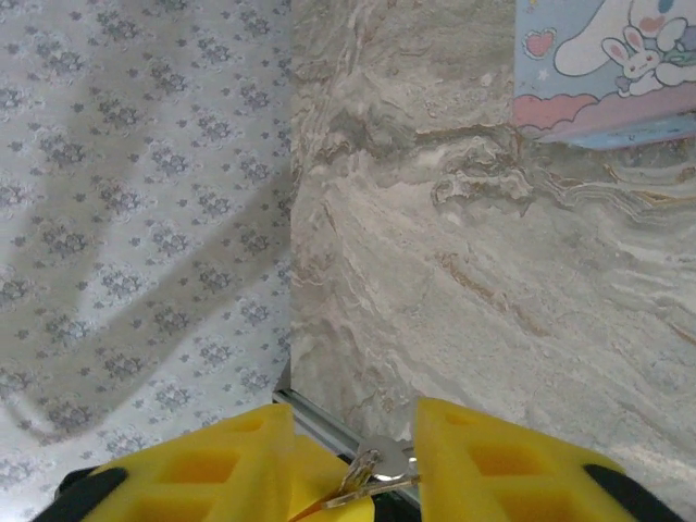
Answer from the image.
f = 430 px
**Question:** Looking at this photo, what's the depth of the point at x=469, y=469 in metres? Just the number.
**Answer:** 0.063

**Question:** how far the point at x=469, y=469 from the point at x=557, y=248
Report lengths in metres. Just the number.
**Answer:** 0.269

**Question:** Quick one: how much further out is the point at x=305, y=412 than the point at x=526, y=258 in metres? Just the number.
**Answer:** 0.298

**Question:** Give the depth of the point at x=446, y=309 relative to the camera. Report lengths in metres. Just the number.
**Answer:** 0.386

